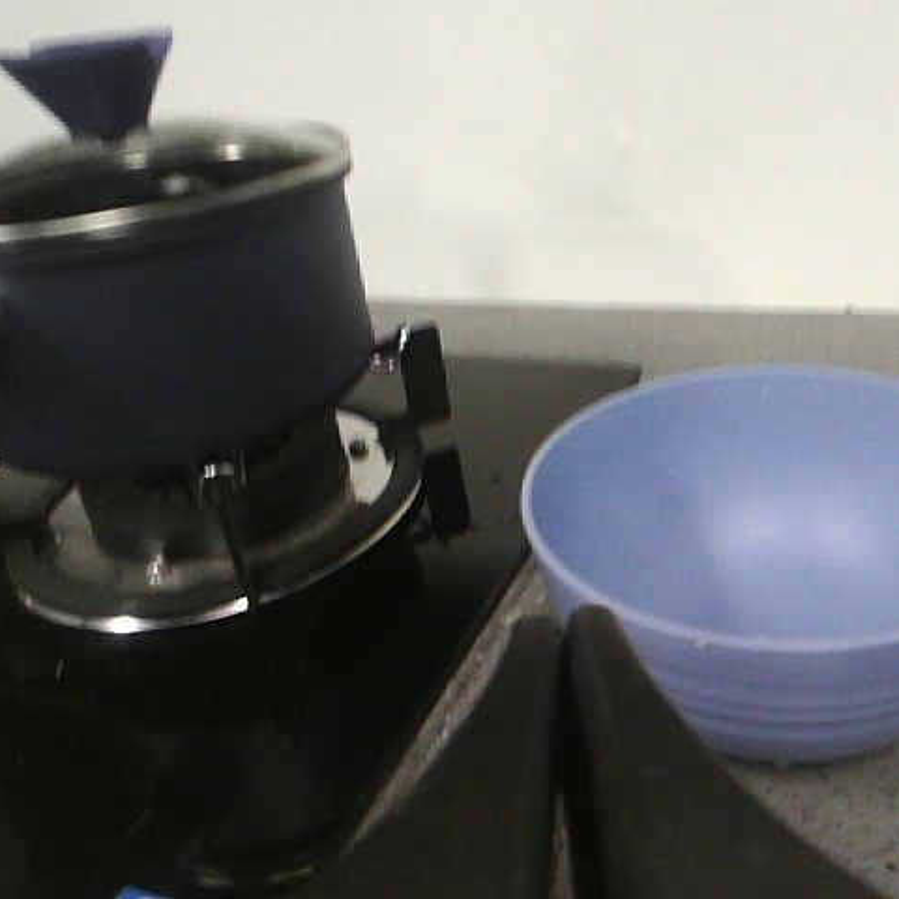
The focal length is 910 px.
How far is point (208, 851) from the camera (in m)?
0.26
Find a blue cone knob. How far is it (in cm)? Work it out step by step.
Position in the image: (96, 83)
Edges: (81, 39), (90, 136)
Size in the image = √((90 - 81)² + (136 - 39)²) = 97 px
Physical size ≈ 3.3 cm
Depth = focal length · physical size / size in the image = 910 · 3.3 / 97 = 31.0 cm
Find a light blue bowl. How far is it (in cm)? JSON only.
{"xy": [815, 544], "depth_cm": 33.6}
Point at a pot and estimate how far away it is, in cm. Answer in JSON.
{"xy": [165, 309], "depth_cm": 30.3}
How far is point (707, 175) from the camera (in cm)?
55.7
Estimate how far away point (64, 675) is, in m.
0.33
